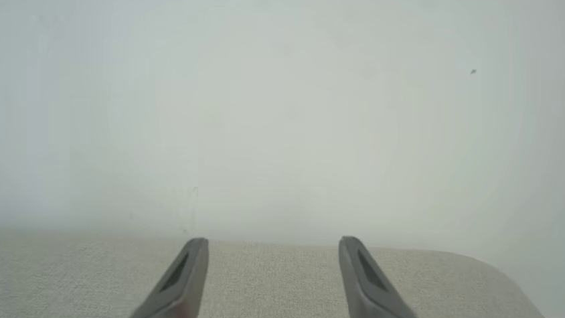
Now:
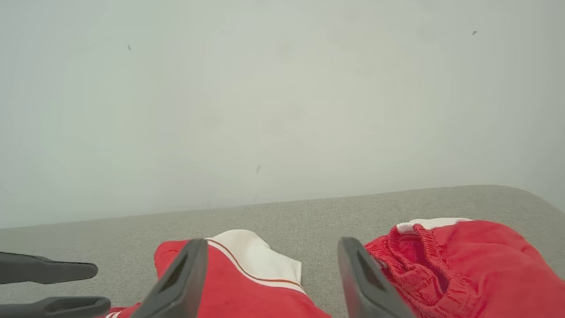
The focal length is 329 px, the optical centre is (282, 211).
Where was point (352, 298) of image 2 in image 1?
on the gripper
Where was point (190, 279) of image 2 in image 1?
on the gripper
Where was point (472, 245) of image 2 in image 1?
out of view
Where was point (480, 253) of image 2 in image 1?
out of view
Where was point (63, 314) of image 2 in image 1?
moved
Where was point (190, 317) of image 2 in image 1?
on the gripper
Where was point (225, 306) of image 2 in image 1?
out of view
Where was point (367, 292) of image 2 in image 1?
on the gripper
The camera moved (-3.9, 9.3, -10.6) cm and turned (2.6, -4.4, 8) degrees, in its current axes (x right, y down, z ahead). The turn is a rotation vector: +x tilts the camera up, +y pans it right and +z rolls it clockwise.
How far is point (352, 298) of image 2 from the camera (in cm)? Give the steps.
Match in image 1: it moves with the camera, so can't triangulate
Depth by eye ≈ 8.9 cm
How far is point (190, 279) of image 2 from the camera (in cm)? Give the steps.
Match in image 1: it moves with the camera, so can't triangulate
Depth by eye ≈ 8.9 cm
